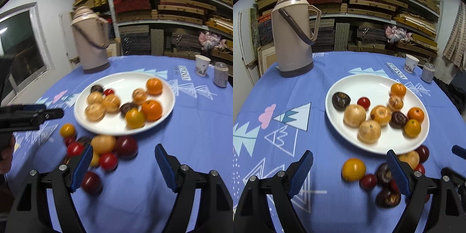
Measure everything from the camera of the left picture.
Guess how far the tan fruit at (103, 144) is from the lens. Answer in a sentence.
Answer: It's about 17.5 cm away.
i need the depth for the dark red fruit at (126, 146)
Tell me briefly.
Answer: 16.9 cm or so.
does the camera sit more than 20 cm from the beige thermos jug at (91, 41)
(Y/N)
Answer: Y
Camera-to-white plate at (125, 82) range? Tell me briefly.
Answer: 35.7 cm, roughly.
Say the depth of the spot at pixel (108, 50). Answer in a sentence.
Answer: It's 129.0 cm away.
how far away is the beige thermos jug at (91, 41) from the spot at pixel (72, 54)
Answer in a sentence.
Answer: It comes to 128.8 cm.
